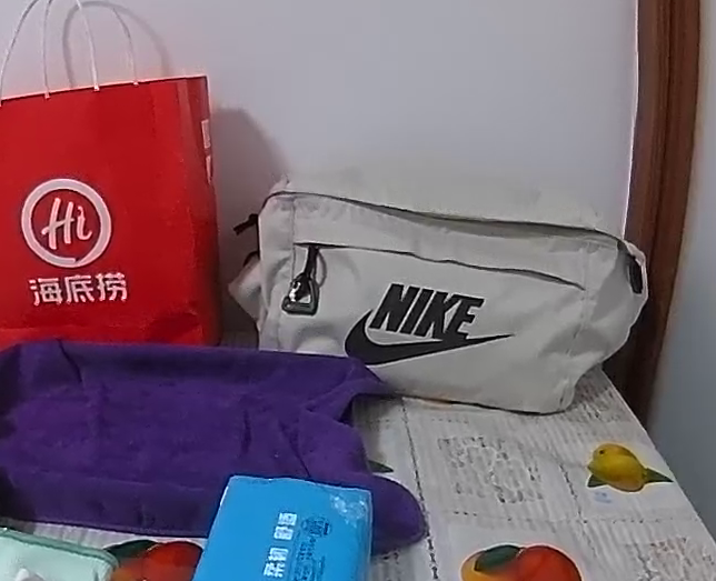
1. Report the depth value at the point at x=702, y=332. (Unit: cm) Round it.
70
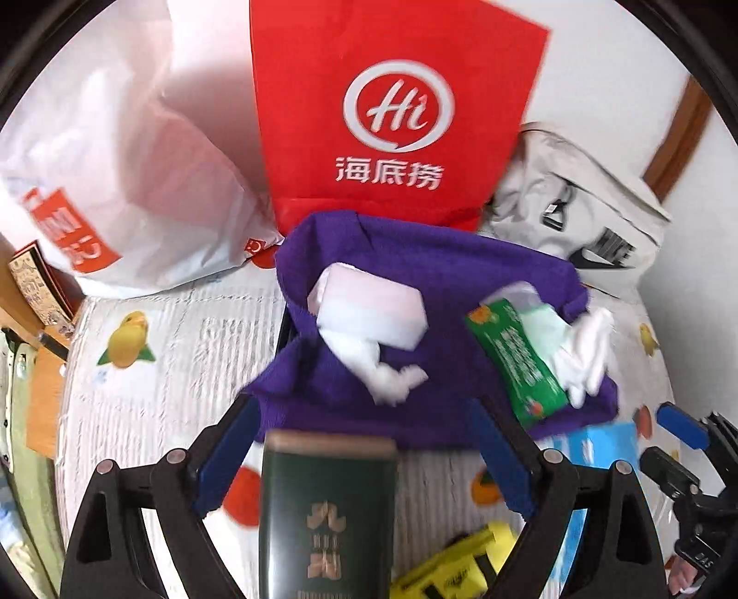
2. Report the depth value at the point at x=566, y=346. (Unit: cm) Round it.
22
